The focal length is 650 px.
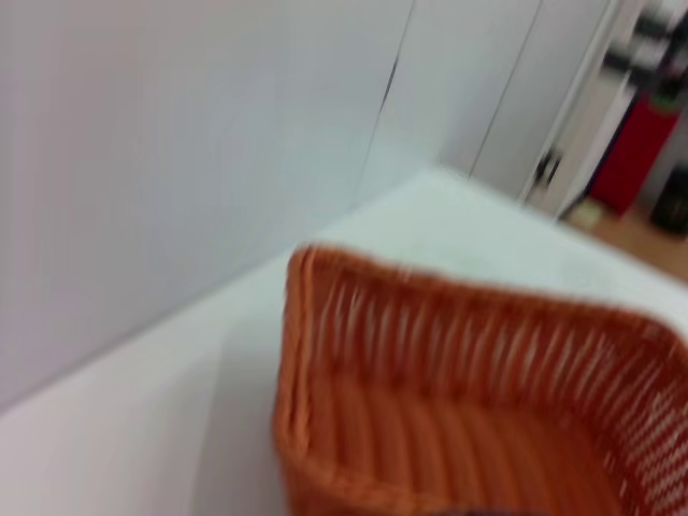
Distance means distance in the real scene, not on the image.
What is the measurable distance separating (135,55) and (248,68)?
0.100 meters

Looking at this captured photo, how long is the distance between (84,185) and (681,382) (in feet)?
1.371

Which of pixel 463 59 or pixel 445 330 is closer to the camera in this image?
pixel 445 330

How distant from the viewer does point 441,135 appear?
836 millimetres

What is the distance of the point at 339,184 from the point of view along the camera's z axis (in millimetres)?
649

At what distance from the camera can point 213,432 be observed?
1.417 feet

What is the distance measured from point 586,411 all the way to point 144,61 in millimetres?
417

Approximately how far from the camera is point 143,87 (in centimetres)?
36.3

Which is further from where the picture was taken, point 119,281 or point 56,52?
point 119,281

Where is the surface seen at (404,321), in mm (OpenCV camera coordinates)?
(52, 47, 497)

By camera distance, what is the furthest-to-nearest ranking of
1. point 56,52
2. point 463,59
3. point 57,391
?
point 463,59, point 57,391, point 56,52

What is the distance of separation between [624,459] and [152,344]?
36.0cm

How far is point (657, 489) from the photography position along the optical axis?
460 millimetres

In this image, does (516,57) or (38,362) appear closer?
(38,362)

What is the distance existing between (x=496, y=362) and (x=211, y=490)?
0.240 m

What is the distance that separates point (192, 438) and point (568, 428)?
293 millimetres

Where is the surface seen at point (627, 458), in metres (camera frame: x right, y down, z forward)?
(0.216, 0.147, 0.491)

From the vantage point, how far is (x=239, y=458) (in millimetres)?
422

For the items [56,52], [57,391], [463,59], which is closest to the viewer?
[56,52]

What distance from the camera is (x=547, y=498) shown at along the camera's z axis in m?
0.455

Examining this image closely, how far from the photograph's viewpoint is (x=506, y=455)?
1.572 feet

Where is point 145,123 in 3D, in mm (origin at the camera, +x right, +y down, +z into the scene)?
(-110, -79, 378)

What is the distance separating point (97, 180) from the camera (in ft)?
1.216
